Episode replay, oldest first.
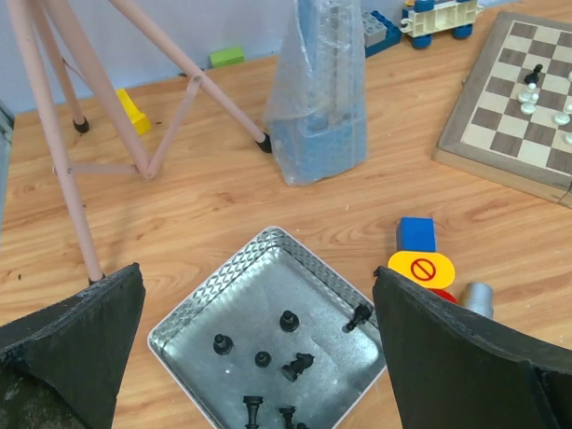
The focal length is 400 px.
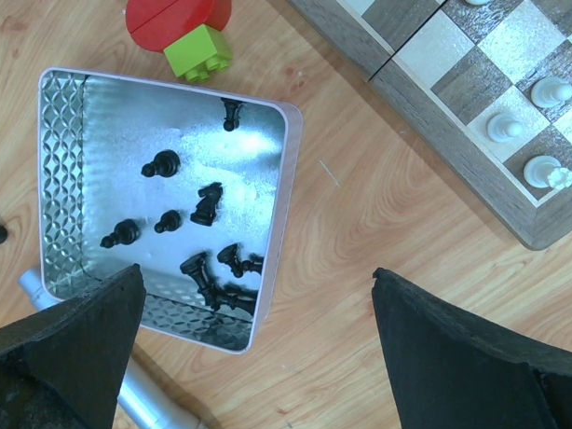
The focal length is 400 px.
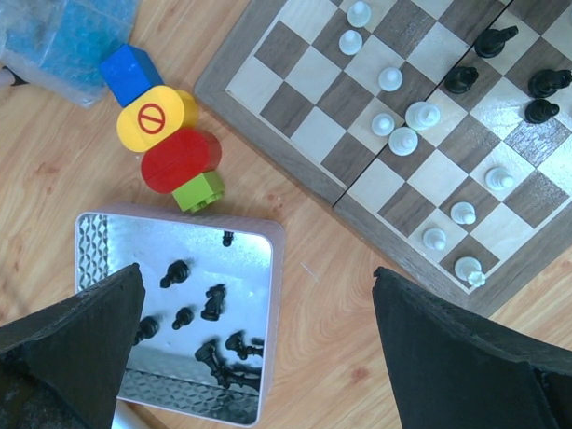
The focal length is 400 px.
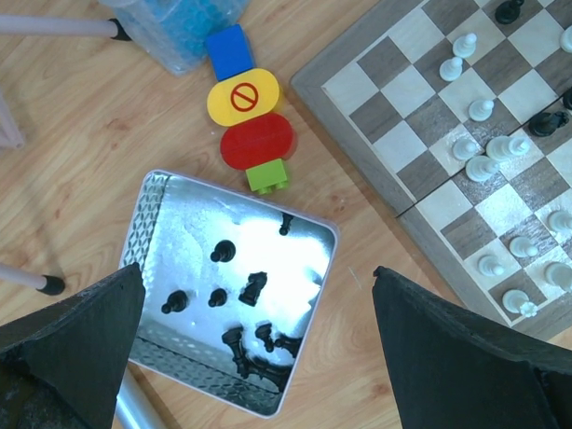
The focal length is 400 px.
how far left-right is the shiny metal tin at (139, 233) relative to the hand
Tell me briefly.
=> Around 11.1 cm left.
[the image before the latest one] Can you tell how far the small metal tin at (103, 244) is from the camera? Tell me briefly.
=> Around 38.3 cm.
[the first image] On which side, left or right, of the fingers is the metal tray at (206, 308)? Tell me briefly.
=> I'd say left.
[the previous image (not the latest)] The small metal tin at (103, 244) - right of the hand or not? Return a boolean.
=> false
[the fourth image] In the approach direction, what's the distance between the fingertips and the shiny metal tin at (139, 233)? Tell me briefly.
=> 14.7 cm along the approach axis.
